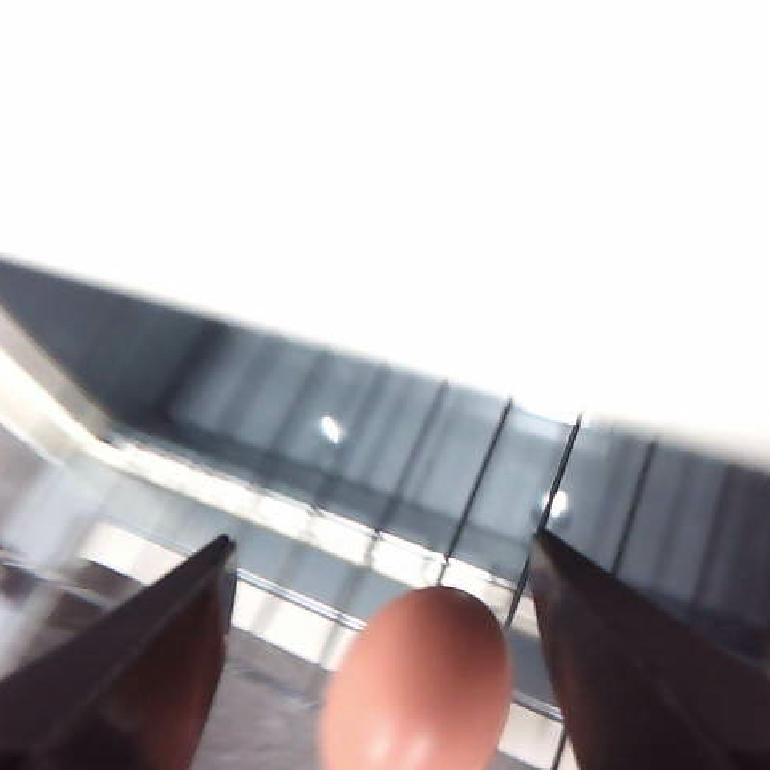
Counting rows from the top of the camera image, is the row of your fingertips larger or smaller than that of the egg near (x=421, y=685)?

smaller

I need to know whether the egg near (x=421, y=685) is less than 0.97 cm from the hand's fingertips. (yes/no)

no

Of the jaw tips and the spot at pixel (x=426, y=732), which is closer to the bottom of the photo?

the spot at pixel (x=426, y=732)

